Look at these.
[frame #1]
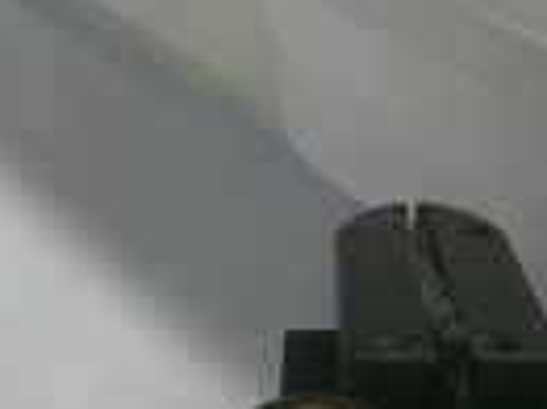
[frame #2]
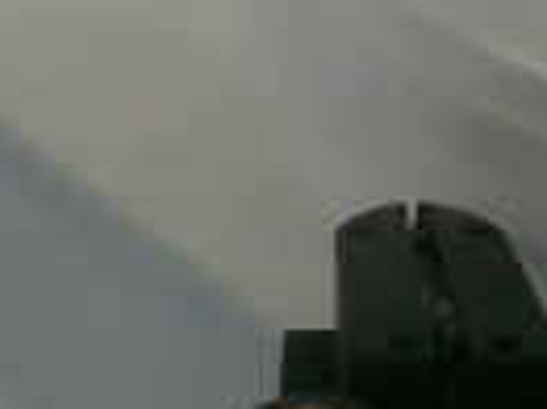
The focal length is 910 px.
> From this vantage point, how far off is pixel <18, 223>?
0.183 m
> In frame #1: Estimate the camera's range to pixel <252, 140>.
0.199 m
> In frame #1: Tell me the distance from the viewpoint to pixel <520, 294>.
0.088 m
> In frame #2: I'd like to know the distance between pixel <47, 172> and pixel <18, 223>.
0.014 m
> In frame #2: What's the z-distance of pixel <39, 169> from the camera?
0.191 m
